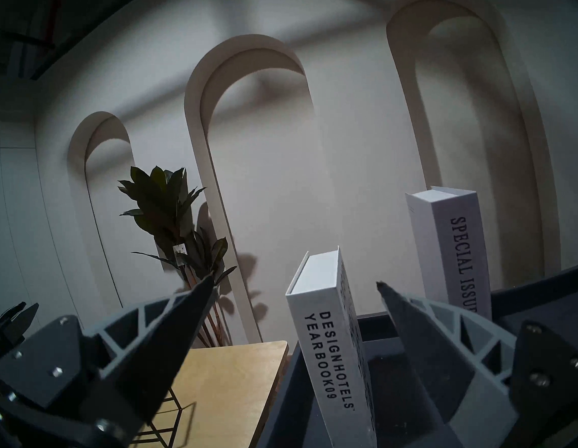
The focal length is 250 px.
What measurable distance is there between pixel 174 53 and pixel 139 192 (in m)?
0.986

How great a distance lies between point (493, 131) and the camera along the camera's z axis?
1.302m

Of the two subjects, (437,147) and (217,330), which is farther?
(217,330)

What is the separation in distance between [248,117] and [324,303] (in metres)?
1.655

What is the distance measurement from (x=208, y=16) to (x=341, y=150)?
1253 mm

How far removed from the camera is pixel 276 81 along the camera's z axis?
155.8cm

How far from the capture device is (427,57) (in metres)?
1.334

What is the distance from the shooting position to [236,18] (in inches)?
54.07

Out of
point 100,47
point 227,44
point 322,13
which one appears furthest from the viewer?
point 100,47

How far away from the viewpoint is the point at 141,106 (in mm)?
1594

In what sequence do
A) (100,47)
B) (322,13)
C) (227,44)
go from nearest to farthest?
(322,13) < (227,44) < (100,47)

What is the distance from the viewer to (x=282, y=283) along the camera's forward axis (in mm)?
1752

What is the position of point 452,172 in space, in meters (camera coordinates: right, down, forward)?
(0.998, -0.319, 1.398)

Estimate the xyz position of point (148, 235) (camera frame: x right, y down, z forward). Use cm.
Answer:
(-113.4, 9.1, 193.5)

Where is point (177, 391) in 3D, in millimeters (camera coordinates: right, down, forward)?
(-272, 406, 548)

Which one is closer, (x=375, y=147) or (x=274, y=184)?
(x=375, y=147)

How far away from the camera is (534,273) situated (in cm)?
133.9

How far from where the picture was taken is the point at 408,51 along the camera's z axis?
135.5 cm

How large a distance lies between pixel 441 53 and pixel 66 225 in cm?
314.0

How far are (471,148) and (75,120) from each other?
2.941 meters

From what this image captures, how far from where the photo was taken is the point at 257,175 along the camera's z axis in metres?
1.678

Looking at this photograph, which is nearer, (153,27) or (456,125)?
(456,125)

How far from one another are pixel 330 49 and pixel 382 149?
2.102 ft
